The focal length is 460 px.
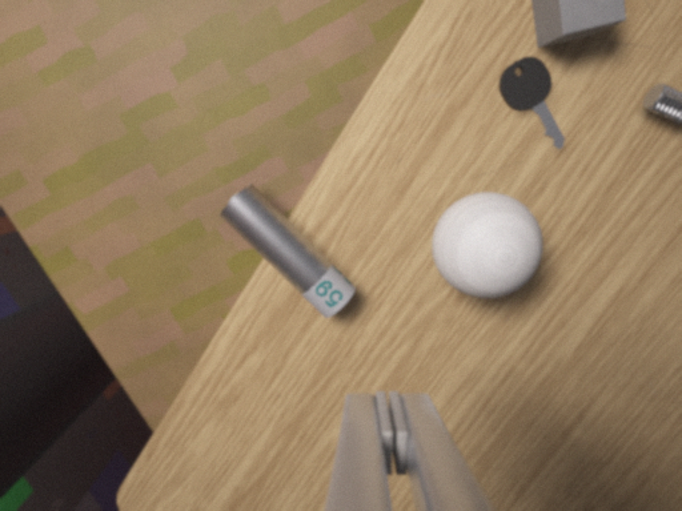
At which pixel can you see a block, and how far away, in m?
(574,19), 0.183 m

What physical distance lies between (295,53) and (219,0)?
4.0 centimetres

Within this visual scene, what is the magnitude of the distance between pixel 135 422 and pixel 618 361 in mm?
508

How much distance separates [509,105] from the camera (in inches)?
8.37

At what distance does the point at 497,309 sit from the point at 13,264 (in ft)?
1.587

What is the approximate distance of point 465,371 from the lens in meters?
0.245

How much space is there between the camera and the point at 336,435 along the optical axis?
253 mm

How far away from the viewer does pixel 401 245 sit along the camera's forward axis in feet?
0.751

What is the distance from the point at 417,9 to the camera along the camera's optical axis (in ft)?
0.680

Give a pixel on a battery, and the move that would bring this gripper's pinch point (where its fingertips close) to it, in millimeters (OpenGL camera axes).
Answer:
(288,250), offset (-34, 37, -103)

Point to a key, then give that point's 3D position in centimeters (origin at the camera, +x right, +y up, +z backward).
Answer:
(530,93), at (8.7, 7.4, -21.0)

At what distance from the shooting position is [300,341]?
0.787 feet

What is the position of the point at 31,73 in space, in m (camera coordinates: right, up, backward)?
(-0.142, 0.084, -0.212)

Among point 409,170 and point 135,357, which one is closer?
point 409,170

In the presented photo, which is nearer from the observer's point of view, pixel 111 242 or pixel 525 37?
pixel 525 37

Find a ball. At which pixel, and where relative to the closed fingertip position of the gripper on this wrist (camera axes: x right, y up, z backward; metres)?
[486, 245], offset (0.048, 0.039, -0.078)

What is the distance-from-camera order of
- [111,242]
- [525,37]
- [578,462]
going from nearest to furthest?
[525,37] → [111,242] → [578,462]

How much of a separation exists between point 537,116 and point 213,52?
6.01 inches

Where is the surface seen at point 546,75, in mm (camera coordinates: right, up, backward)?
(93, 82, -208)

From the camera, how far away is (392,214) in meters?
0.225

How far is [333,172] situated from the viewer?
220 mm
